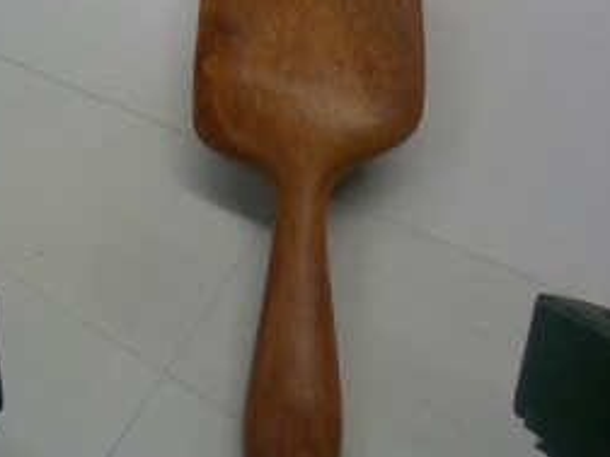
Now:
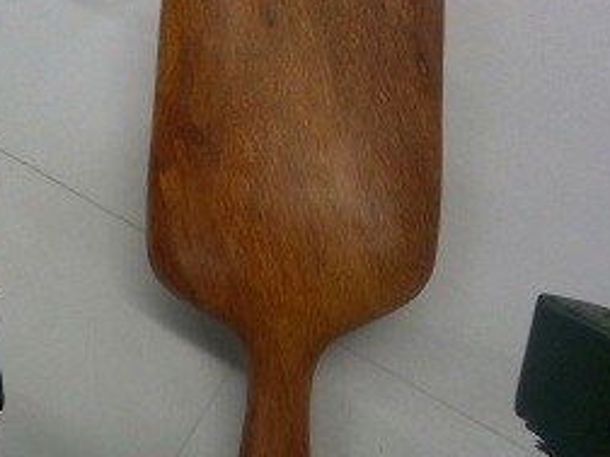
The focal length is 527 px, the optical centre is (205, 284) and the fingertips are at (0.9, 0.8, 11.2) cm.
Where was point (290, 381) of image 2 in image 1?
[309, 198]
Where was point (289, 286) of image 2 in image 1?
[304, 123]
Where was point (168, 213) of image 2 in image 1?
[209, 87]
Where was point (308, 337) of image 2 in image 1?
[321, 162]
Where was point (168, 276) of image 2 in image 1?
[209, 133]
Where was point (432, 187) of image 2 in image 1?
[416, 51]
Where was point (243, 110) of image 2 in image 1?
[265, 5]
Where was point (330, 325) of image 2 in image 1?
[338, 153]
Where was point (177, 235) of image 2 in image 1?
[217, 100]
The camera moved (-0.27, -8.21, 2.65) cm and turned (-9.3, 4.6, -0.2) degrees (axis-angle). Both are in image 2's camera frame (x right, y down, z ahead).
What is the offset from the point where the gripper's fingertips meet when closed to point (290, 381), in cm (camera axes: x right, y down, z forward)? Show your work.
Match in image 1: (309, 198)
Lens distortion: small
Without the rotation = (309, 198) rotated by (9.3, -4.6, 0.2) degrees = (269, 109)
Parallax in y = 109 − 381 = -272 px
Pixels from centre = 109 − 284 = -175 px
Depth = (focal length × move down − pixels from centre × move ahead) / parallax = (527 × (-8.21) − (-175) × 2.65) / (-272) = (-4326.67 − (-463.75)) / (-272) = -3862.92 / (-272) = 14.2 cm
Right of the camera = (x − centre x) × depth / focal length = (290 − 205) × 14.2 / 527 = 2.3 cm
Down from the camera = (y − centre y) × depth / focal length = (381 − 284) × 14.2 / 527 = 2.6 cm
Offset = (right, down, depth) − fingertips = (2.3, 2.6, 14.2) − (0.9, 0.8, 11.2) = (1.4, 1.8, 3.0) cm
If I closed now, would that point be between the fingertips? no
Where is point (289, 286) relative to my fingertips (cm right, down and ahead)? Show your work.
Match in image 1: (304, 123)
Lens distortion: small
Without the rotation = (304, 123) rotated by (9.3, -4.6, 0.2) degrees = (266, 27)
Parallax in y = 27 − 286 = -259 px
Pixels from centre = 27 − 284 = -257 px
Depth = (focal length × move down − pixels from centre × move ahead) / parallax = (527 × (-8.21) − (-257) × 2.65) / (-259) = (-4326.67 − (-681.05)) / (-259) = -3645.62 / (-259) = 14.1 cm
Right of the camera = (x − centre x) × depth / focal length = (289 − 205) × 14.1 / 527 = 2.2 cm
Down from the camera = (y − centre y) × depth / focal length = (286 − 284) × 14.1 / 527 = 0.1 cm
Offset = (right, down, depth) − fingertips = (2.2, 0.1, 14.1) − (0.9, 0.8, 11.2) = (1.3, -0.7, 2.9) cm
If I closed now, would that point be between the fingertips? no
